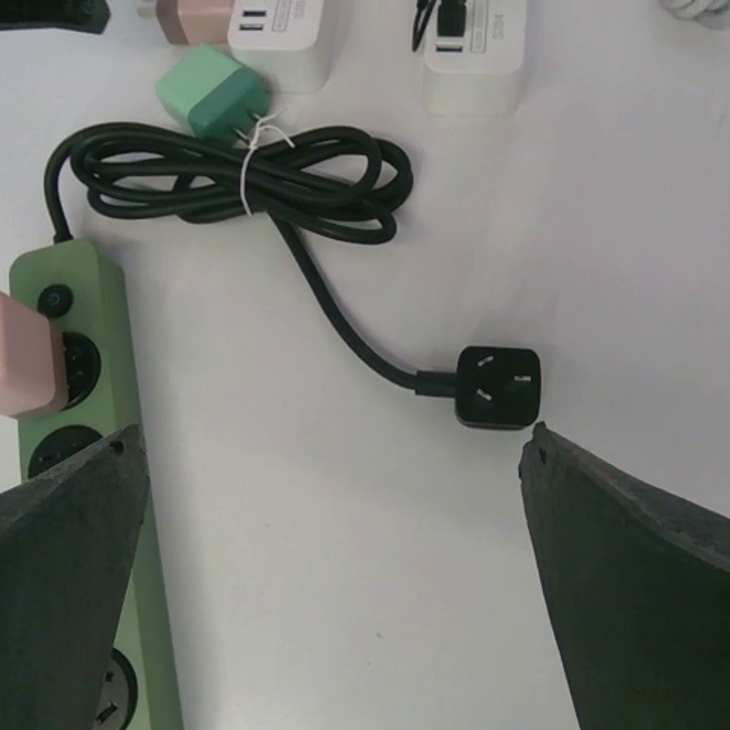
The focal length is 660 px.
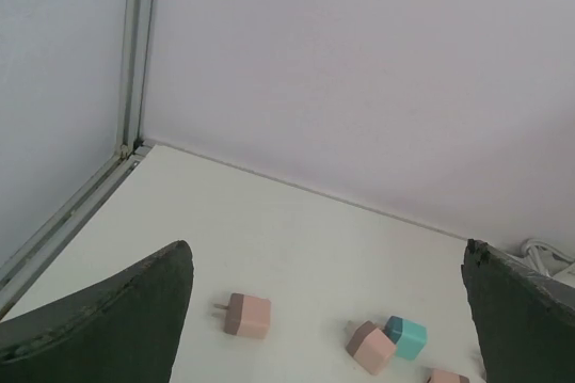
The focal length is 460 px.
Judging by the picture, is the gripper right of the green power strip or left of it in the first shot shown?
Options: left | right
right
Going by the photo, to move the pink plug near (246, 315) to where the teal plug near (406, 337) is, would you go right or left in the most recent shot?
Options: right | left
right
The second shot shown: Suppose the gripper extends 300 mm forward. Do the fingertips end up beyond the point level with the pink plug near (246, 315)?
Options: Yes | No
Yes
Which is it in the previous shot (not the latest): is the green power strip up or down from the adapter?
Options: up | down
down
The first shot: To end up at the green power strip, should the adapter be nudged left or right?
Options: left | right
left
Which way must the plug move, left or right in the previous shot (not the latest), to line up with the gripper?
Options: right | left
right
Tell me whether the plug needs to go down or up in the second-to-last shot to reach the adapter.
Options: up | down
up
